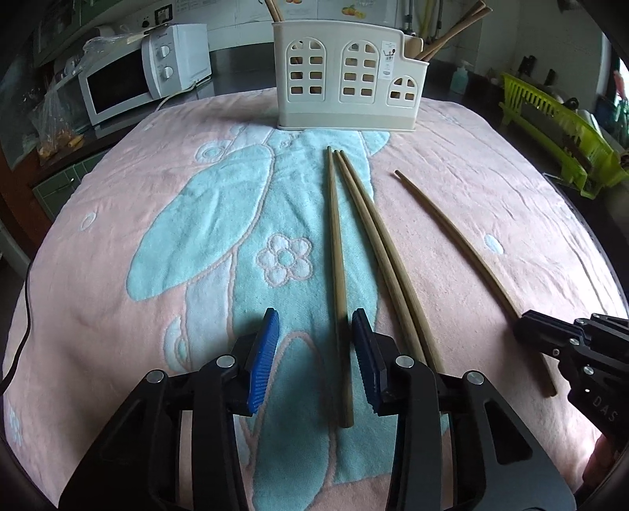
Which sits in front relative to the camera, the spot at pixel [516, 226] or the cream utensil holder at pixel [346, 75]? Comparing how far the spot at pixel [516, 226] and the cream utensil holder at pixel [346, 75] are from the camera, the nearer is the spot at pixel [516, 226].
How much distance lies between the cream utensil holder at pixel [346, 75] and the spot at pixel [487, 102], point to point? Taking depth into account, the cream utensil holder at pixel [346, 75] and the spot at pixel [487, 102] are 88.0 cm apart.
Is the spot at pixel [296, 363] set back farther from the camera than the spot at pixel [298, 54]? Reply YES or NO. NO.
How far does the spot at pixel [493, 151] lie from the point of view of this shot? In this image, the depth of the spot at pixel [493, 151] is roughly 29.4 cm.
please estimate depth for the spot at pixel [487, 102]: The spot at pixel [487, 102] is at a depth of 65.0 cm.
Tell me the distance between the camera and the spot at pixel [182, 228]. The estimated depth of the spot at pixel [182, 228] from the camera is 16.8 cm.
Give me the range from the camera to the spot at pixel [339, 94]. The distance between the lens and the spot at pixel [339, 94] is 24.5 cm.
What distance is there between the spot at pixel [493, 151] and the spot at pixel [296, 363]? From the spot at pixel [493, 151] to the spot at pixel [296, 363] it is 41.8 cm.
